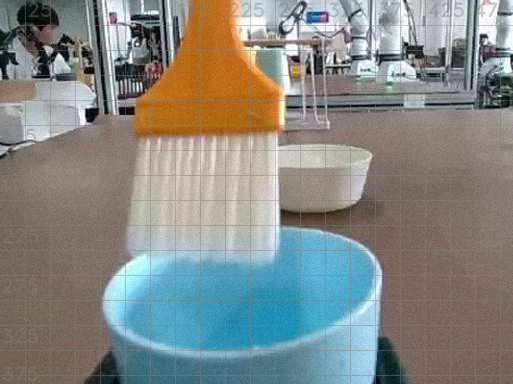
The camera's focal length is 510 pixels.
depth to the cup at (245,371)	4 inches.
